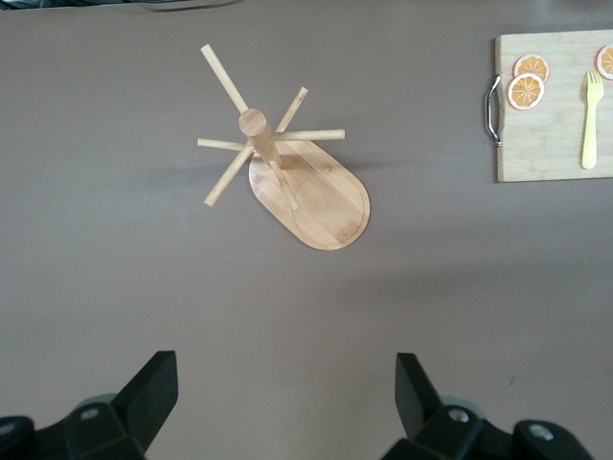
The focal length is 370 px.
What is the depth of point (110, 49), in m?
0.598
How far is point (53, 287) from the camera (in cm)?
62.1
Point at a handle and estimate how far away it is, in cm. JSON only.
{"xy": [588, 158], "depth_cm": 61.1}
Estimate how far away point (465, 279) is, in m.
0.640
